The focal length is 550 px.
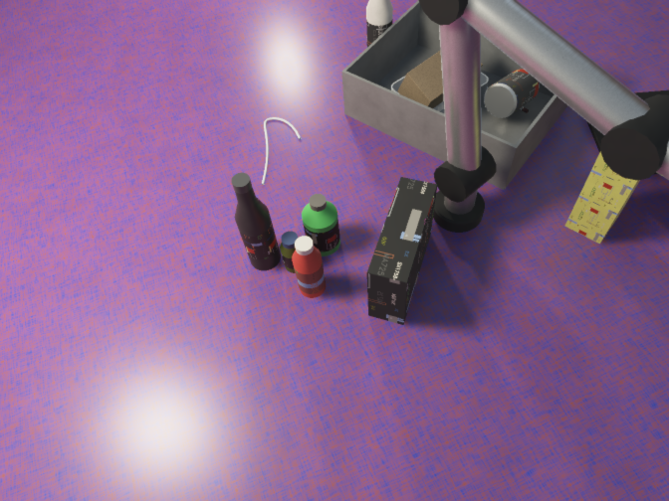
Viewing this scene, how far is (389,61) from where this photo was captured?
1307mm

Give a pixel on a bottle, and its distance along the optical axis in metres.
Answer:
(255, 225), 0.934 metres

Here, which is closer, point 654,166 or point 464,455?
point 654,166

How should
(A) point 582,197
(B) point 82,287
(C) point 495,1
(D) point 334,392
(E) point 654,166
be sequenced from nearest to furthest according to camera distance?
(E) point 654,166, (C) point 495,1, (D) point 334,392, (A) point 582,197, (B) point 82,287

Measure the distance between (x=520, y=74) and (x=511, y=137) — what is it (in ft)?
0.440

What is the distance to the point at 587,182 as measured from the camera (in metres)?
0.952

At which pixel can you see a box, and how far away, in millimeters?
(400, 250), 878 millimeters

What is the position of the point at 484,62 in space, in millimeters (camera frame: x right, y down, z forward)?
(348, -439, 1296)

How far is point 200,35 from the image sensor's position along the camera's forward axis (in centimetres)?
147.3

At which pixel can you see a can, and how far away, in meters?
(511, 93), 1.136 meters

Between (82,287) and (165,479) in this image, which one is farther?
(82,287)

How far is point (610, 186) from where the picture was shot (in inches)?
36.47

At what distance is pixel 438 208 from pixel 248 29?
783 millimetres

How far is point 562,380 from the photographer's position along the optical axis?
90.0 centimetres

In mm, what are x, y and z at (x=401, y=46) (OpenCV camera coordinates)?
(159, -486, 1319)

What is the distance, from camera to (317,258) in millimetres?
930

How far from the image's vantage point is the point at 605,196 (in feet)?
3.109

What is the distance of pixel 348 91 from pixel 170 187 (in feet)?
1.435

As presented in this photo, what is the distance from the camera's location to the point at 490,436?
33.81 inches

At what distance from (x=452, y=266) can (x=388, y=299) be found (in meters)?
0.183
